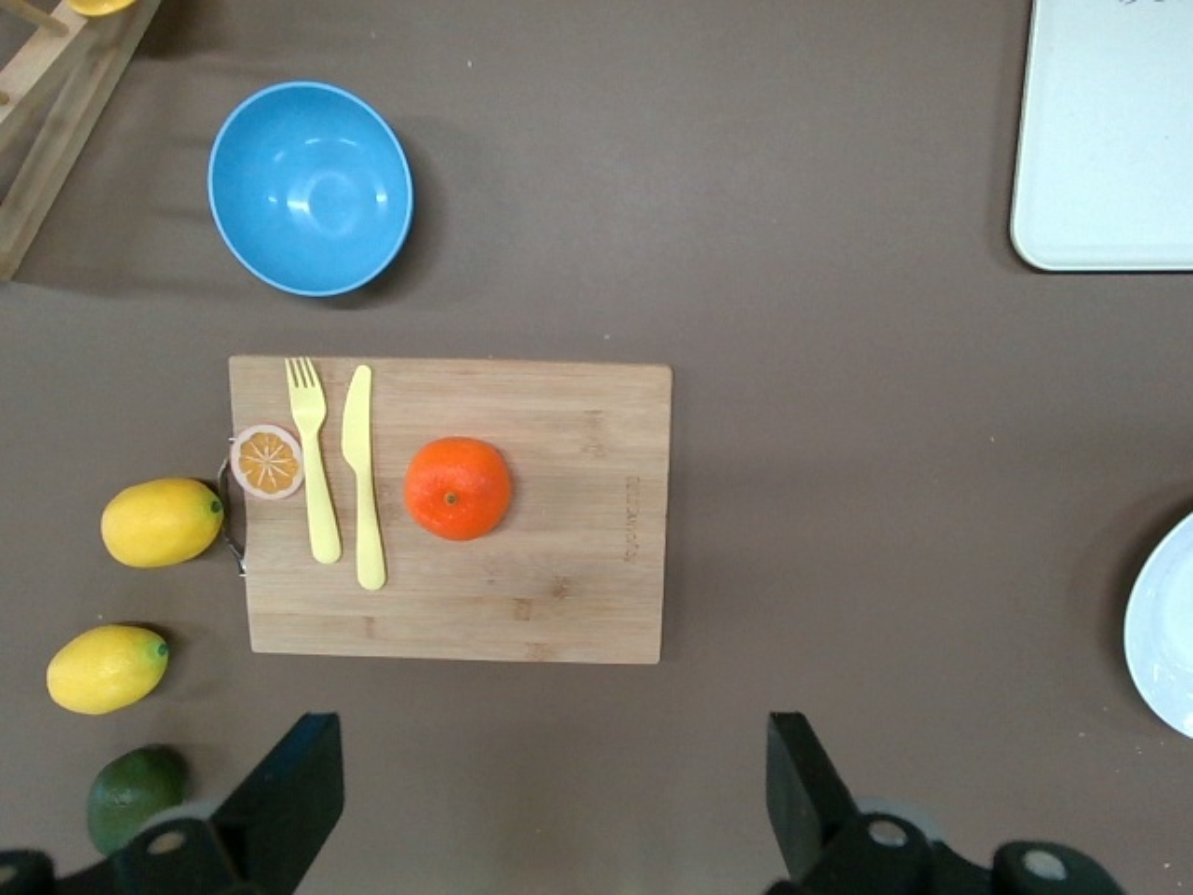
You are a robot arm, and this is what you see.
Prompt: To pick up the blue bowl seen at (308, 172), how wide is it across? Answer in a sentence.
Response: The true width of the blue bowl seen at (308, 172) is 13.2 centimeters.

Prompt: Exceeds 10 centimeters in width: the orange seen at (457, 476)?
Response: No

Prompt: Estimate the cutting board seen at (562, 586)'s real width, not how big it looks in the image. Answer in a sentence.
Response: The true width of the cutting board seen at (562, 586) is 32.7 centimeters.

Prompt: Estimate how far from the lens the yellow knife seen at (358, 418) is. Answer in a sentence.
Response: The distance from the camera to the yellow knife seen at (358, 418) comes out to 54.3 centimeters.

